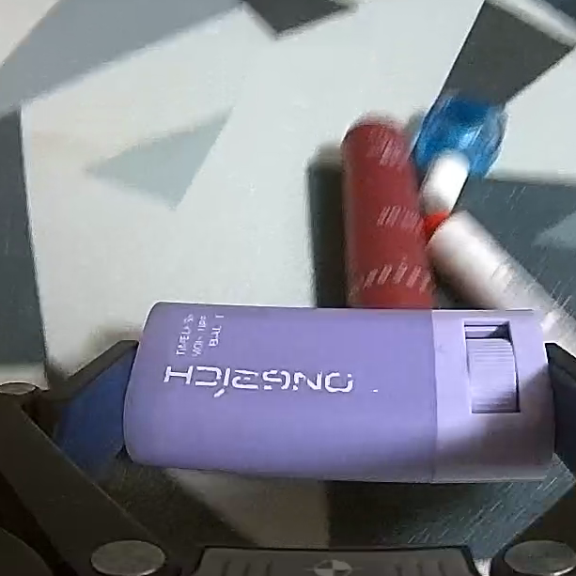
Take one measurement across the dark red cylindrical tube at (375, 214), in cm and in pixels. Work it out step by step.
Real span ≈ 2.4 cm
Edge pixels: (344, 217), (420, 212)
Apparent span = sqrt((420 - 344)^2 + (217 - 212)^2) = 76 px
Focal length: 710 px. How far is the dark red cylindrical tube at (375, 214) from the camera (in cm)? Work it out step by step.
Depth = focal length * real span / apparent span = 710 * 2.4 / 76 = 22.4 cm
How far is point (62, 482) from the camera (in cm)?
7.2
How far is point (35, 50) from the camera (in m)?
0.321
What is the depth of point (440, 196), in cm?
23.6
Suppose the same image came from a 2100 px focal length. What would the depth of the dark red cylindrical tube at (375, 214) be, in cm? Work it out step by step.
Depth = focal length * real span / apparent span = 2100 * 2.4 / 76 = 66.3 cm
